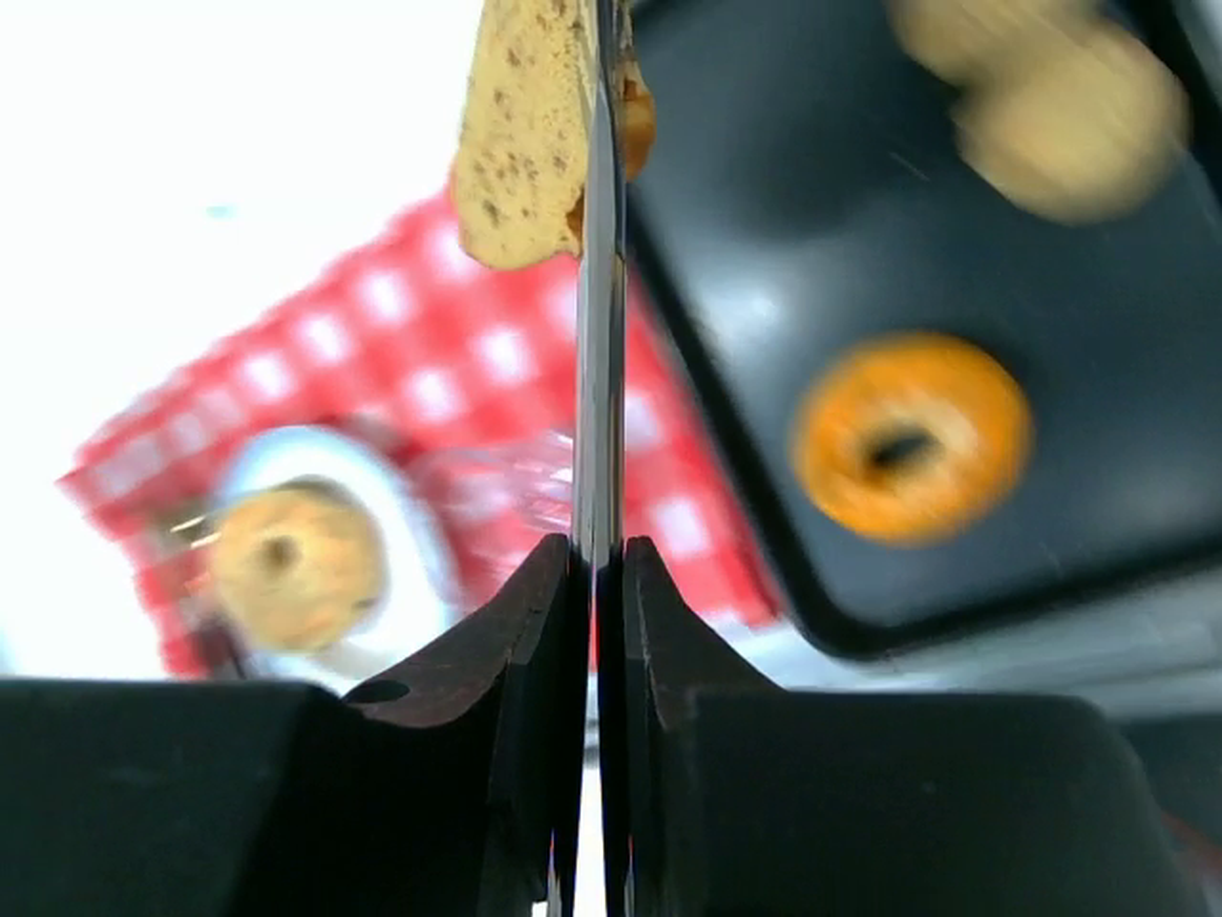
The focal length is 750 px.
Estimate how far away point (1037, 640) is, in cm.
35.4
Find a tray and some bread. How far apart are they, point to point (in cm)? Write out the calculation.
Tray: pixel (812, 218), depth: about 35.2 cm
Bread: pixel (294, 562), depth: about 48.3 cm
Difference in the image plane: about 35.2 cm
Depth difference = 48.3 - 35.2 = 13.1 cm
Distance = sqrt(difference in the image plane^2 + depth difference^2) = sqrt(35.2^2 + 13.1^2) = 37.6 cm
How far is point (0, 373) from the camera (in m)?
0.67
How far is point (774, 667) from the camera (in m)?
0.41
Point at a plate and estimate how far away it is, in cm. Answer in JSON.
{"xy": [417, 606], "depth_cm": 49.1}
